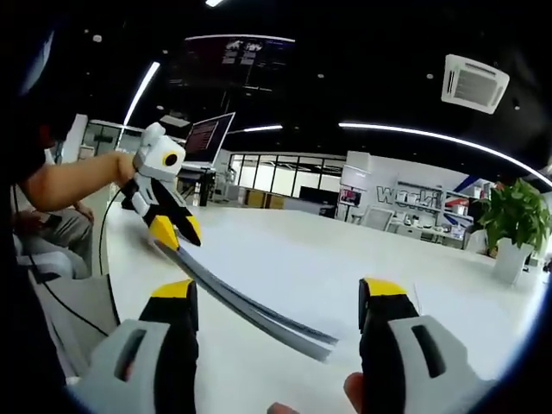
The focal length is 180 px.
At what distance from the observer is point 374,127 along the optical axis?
120.35 inches

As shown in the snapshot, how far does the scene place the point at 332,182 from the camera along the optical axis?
5540 mm

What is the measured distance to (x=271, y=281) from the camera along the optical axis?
0.629 ft

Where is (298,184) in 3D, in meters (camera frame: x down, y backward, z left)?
(-0.646, -5.781, -0.716)

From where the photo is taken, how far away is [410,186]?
13.167 feet

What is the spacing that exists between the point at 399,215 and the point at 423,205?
0.84m

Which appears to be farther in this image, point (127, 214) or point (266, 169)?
point (266, 169)

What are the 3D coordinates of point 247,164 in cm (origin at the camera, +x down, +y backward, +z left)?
(-132.3, -586.9, 94.4)

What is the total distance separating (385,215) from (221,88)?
2.04 meters

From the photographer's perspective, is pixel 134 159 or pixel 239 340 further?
pixel 134 159

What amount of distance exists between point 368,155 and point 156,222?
564.4 centimetres

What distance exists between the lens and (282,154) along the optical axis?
18.845 ft

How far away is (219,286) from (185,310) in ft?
0.33

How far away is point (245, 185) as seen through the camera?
5.92 metres

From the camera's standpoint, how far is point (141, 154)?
21.3cm

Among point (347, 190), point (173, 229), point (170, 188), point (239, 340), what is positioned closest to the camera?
point (239, 340)

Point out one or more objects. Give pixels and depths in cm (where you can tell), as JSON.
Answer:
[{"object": "white table", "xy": [285, 259], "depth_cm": 27.8}, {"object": "potted plant", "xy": [511, 226]}]

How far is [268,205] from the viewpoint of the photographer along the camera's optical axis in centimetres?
579.4
